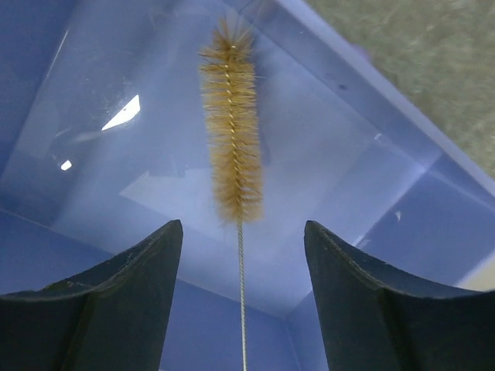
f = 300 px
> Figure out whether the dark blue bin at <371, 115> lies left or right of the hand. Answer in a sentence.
Aligning the TCP with the dark blue bin at <371, 115> requires a shift to the right.
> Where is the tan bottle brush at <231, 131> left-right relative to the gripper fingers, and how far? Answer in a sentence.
To be in line with the tan bottle brush at <231, 131>, the fingertips should slide 0.005 metres left.
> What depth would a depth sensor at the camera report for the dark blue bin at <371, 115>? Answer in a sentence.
From the lens, the dark blue bin at <371, 115> is about 0.173 metres away.
